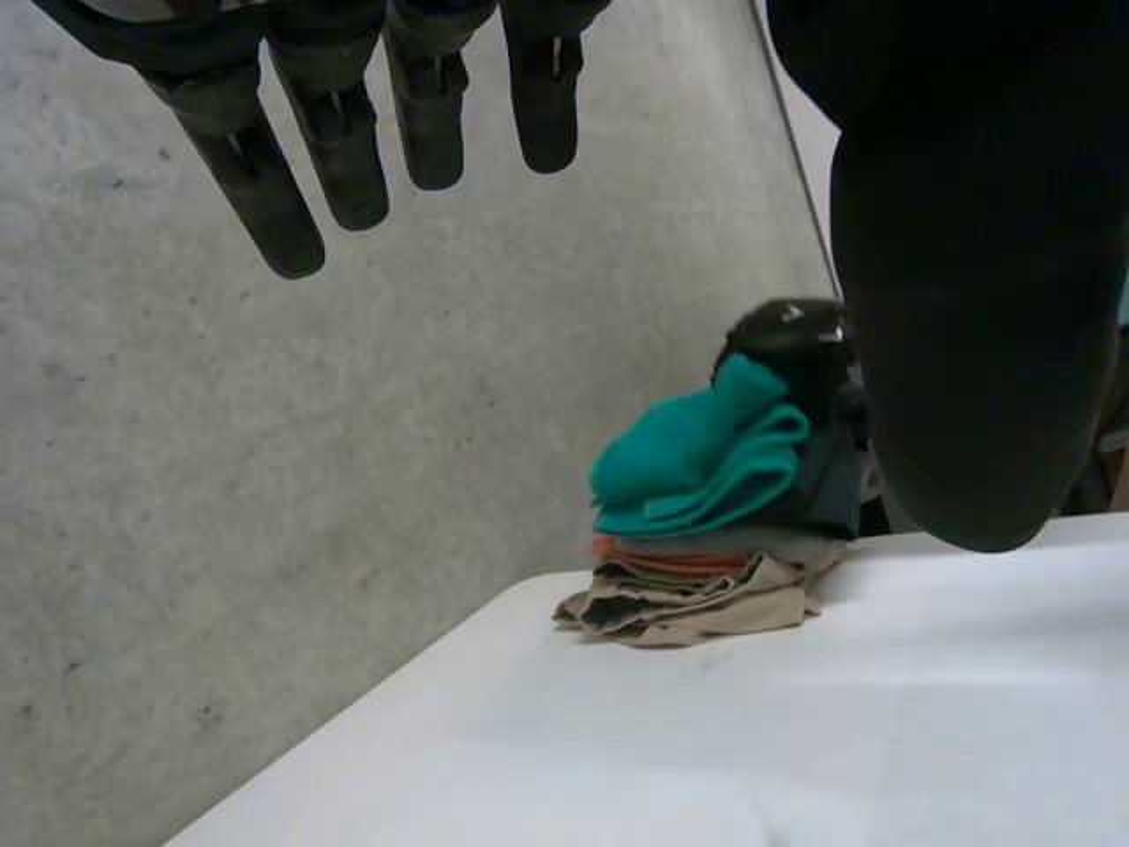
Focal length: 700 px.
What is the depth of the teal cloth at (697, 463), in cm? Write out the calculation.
True span ≈ 21.8 cm
Edges: (595, 529), (790, 404)
Apparent span = √((790 - 595)² + (529 - 404)²) = 232 px
Depth = focal length · true span / apparent span = 700 · 21.8 / 232 = 65.8 cm
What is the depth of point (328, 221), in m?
0.832
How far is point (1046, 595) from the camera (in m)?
0.483
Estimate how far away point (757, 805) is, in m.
0.380
